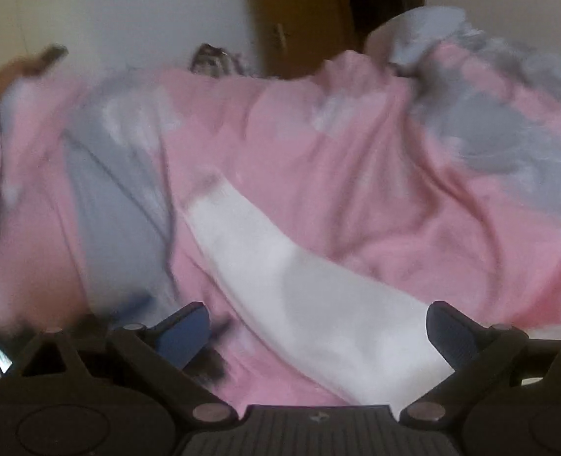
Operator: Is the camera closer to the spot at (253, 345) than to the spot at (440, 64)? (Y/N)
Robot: Y
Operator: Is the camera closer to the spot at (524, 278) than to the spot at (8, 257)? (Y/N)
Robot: N
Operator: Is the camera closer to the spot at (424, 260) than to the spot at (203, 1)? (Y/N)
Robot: Y
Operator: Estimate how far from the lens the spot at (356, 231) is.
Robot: ~44.3 cm
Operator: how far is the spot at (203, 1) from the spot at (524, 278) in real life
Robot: ~216.0 cm
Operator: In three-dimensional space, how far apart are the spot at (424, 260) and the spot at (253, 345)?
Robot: ~22.0 cm
